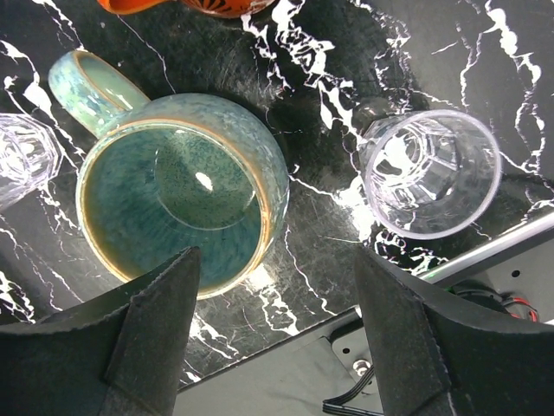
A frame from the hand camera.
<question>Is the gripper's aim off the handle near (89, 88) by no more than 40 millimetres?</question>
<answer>No.</answer>
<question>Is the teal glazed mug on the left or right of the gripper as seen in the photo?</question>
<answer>Left.</answer>
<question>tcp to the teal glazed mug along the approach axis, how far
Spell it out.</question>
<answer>Eighty-five millimetres.</answer>
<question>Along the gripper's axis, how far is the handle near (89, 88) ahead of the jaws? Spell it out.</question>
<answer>Sixty-one millimetres.</answer>
